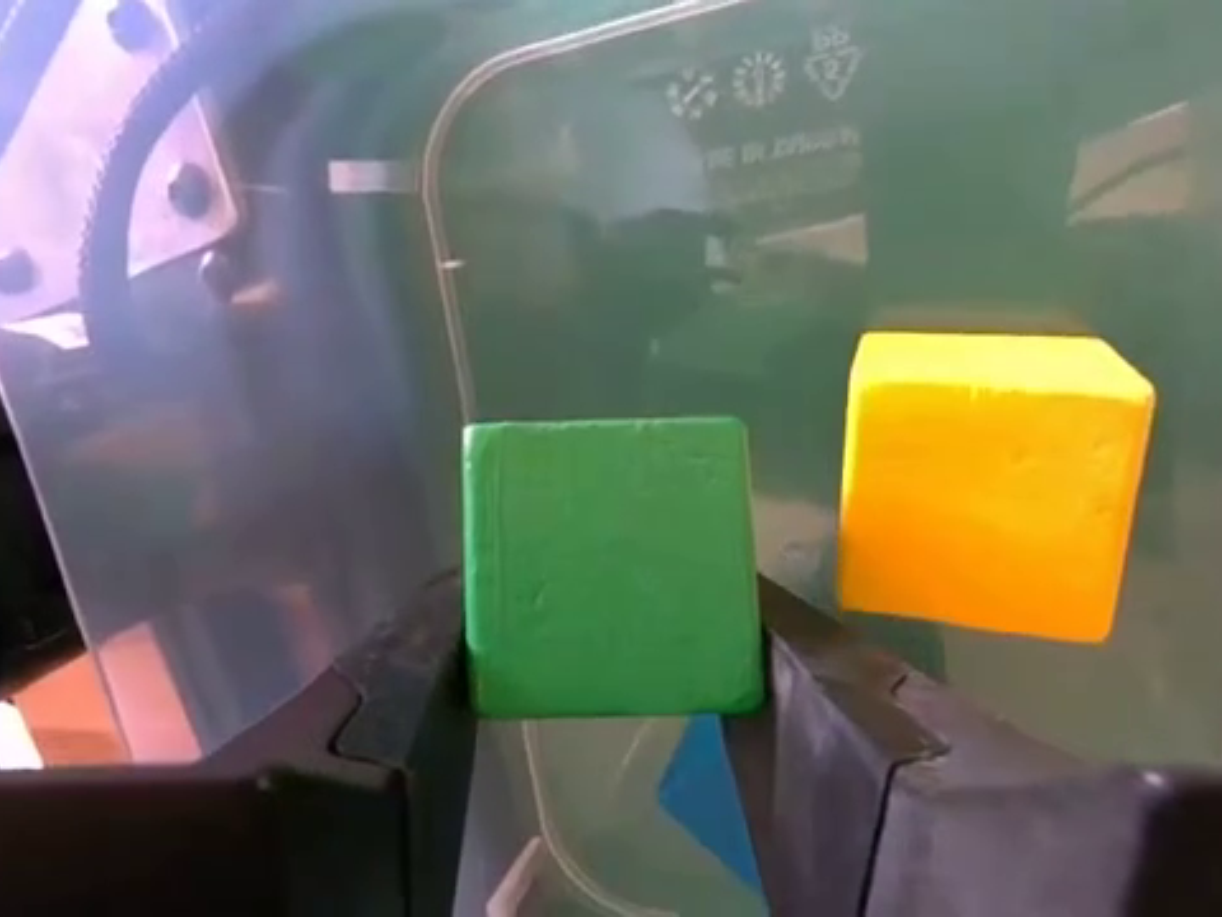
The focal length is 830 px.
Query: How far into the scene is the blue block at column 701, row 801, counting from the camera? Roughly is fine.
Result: around 0.11 metres
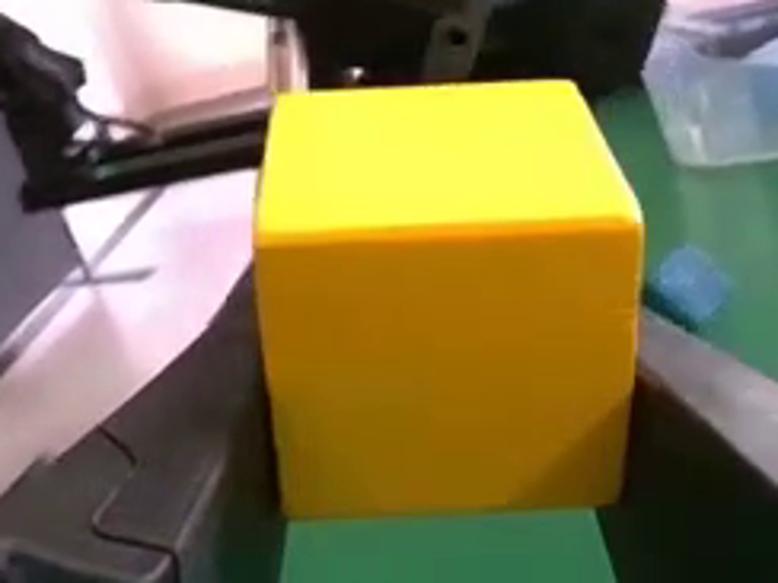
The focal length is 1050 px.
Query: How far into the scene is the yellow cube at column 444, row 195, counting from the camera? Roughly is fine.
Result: around 0.09 metres
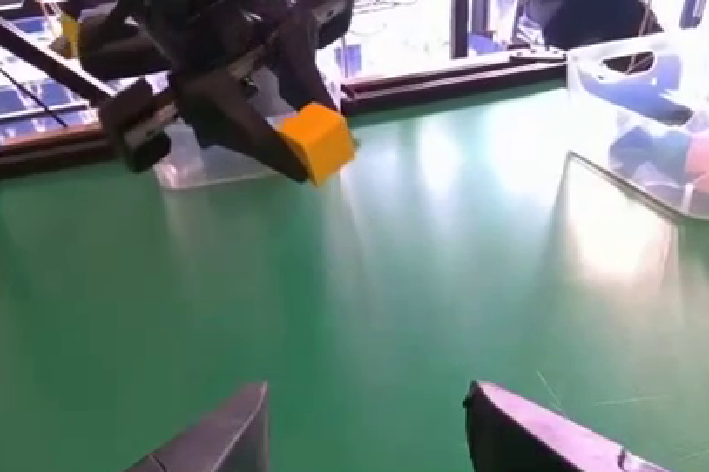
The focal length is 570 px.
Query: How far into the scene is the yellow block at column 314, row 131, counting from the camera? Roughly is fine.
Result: around 0.31 metres
